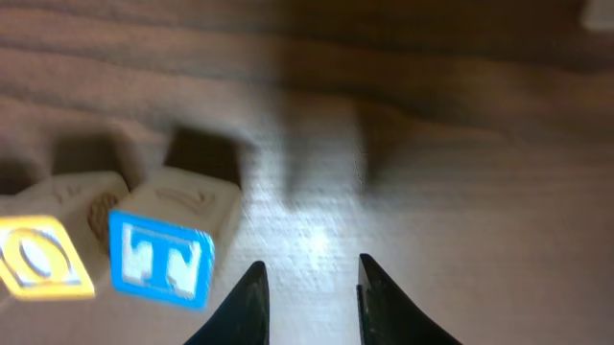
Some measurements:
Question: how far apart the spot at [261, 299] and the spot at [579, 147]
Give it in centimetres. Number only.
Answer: 10.8

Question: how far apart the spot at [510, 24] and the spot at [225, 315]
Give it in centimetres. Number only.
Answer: 10.4

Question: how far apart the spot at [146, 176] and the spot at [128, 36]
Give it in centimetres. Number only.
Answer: 4.8

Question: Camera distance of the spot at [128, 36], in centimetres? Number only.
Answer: 9.5

